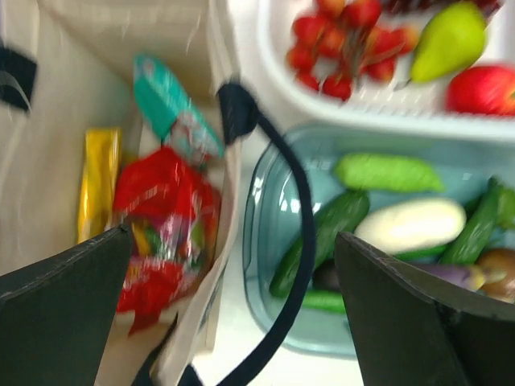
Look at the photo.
1. Which of the tote or the yellow packet at x=99, y=181 would come nearer the other if slid rightward in the camera's view?
the tote
2. To push the teal packet at x=169, y=108 away from the gripper, which side of it should your hand go on, left or right, as seen from the camera?
right
3. Looking from the camera, where would a wedge on the green pear stop it from drifting sideways into the tote, left or right?
left
4. Sliding the red packet at x=165, y=205 away from the green pear? Push it left or right, as the camera sees it?
left
5. Suppose I flip the picture like a mirror. Where does the red fruit at x=488, y=88 land relative to the red packet at x=165, y=205: right or left?
left
6. Viewed upside down, would the red packet at x=165, y=205 look lower in the photo than the red fruit at x=488, y=88?
no
